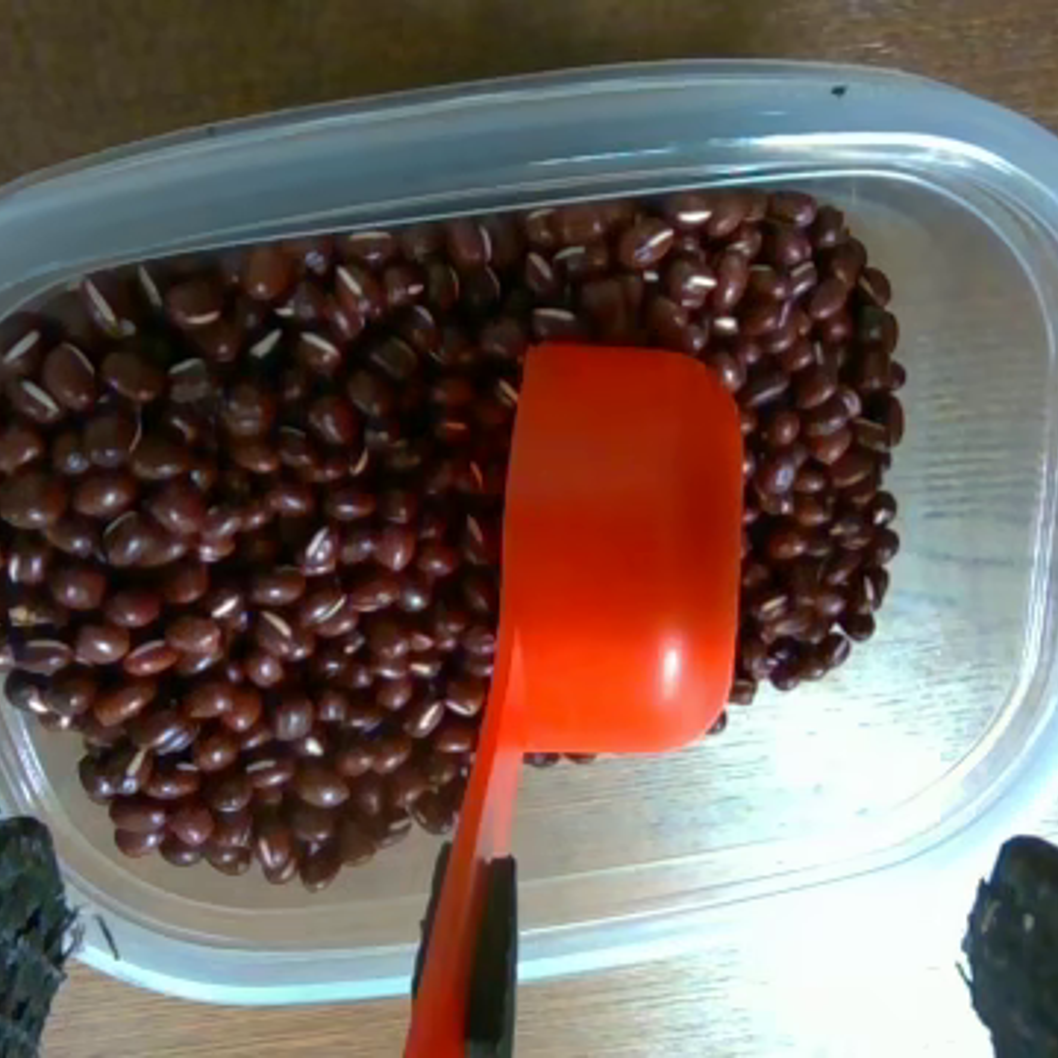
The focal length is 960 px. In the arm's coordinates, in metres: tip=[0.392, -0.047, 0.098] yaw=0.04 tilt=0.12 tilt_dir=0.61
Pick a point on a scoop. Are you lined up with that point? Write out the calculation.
Scoop: at (621, 515)
Going straight down, the gripper lands at: (501, 651)
Offset right in the image ≈ 0.014 m
Offset up in the image ≈ 0.025 m
Image right, in the arm's axes = (cos(yaw), sin(yaw)) = (cos(0.04), sin(0.04)) = (0.999, 0.040)
Image up, in the arm's axes = (-sin(yaw), cos(yaw)) = (-0.040, 0.999)
Move = offset right × image right + offset up × image up = 0.014 × (0.999, 0.040) + 0.025 × (-0.040, 0.999) = (0.013, 0.026) m
New position = tip + move = (0.392, -0.047) + (0.013, 0.026) = (0.405, -0.021) m
Length of the move = √(0.013² + 0.026²) = 0.029 m
Lined up (within 0.02 m)? 0.029 ≥ 0.02, so no
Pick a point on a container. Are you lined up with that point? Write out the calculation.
Container: at (839, 812)
Going straight down, the gripper lands at: (501, 651)
Offset right in the image ≈ 0.085 m
Offset up in the image ≈ -0.080 m
Image right, in the arm's axes = (cos(yaw), sin(yaw)) = (cos(0.04), sin(0.04)) = (0.999, 0.040)
Image up, in the arm's axes = (-sin(yaw), cos(yaw)) = (-0.040, 0.999)
Move = offset right × image right + offset up × image up = 0.085 × (0.999, 0.040) + (-0.080) × (-0.040, 0.999) = (0.088, -0.077) m
New position = tip + move = (0.392, -0.047) + (0.088, -0.077) = (0.480, -0.124) m
Length of the move = √(0.088² + (-0.077)²) = 0.117 m
Lined up (within 0.02 m)? 0.117 ≥ 0.02, so no
